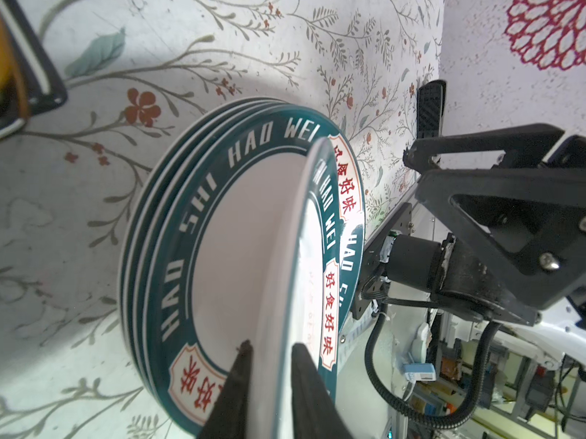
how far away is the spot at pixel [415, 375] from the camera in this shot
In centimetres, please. 63.0 centimetres
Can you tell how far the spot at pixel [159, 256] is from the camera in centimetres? 8.8 centimetres
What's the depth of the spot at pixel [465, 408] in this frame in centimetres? 27.5 centimetres
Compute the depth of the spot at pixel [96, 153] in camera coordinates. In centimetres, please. 9.5 centimetres
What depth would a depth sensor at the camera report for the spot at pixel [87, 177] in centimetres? 9.4 centimetres
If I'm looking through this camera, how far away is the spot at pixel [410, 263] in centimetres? 32.1 centimetres
